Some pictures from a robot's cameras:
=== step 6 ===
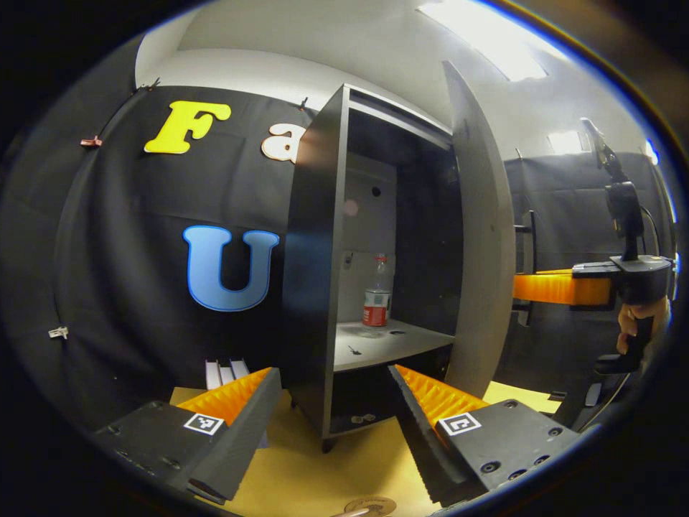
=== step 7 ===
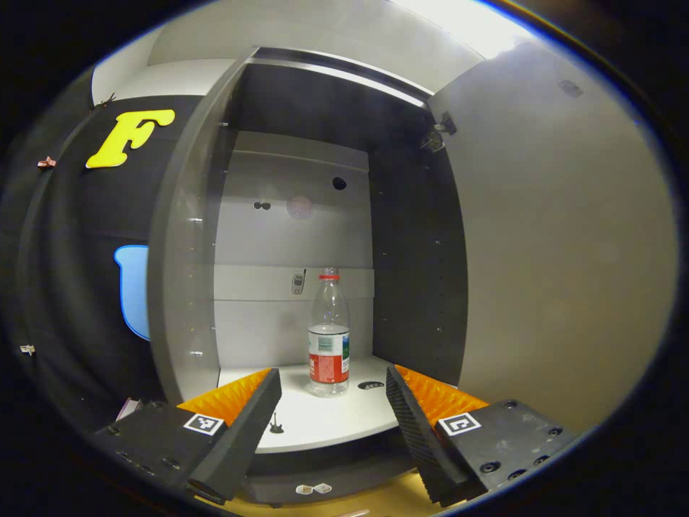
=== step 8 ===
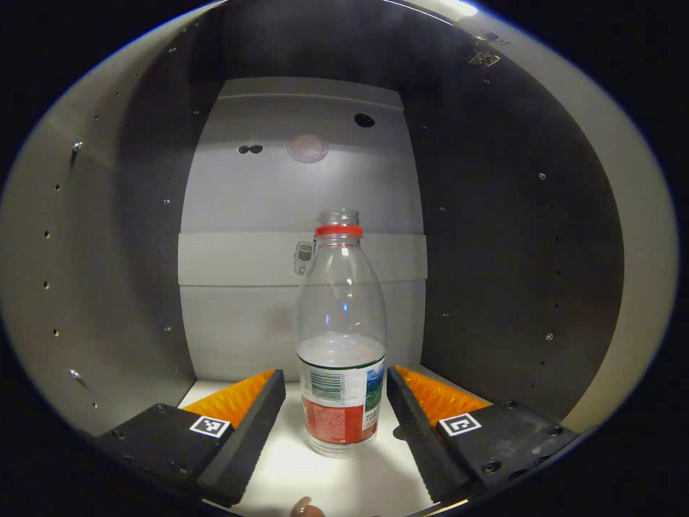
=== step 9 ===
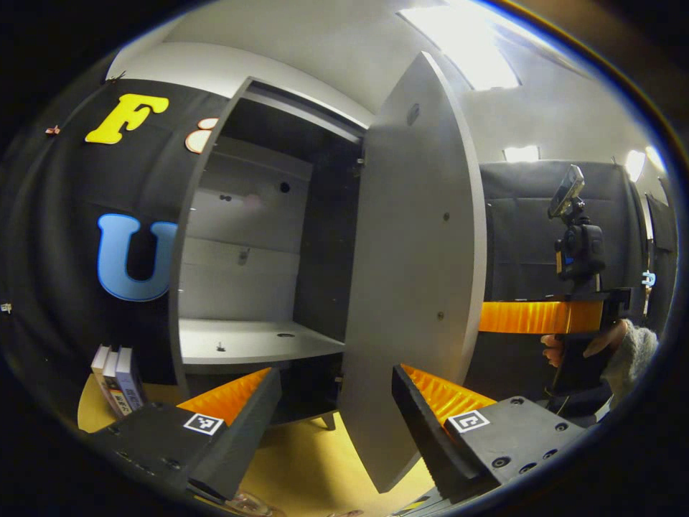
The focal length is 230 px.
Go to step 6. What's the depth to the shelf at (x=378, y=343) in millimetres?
475 mm
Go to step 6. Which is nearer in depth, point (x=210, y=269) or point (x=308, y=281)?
point (x=308, y=281)
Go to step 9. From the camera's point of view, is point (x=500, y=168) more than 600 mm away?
yes
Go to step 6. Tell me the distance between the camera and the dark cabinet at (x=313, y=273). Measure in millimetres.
395 mm
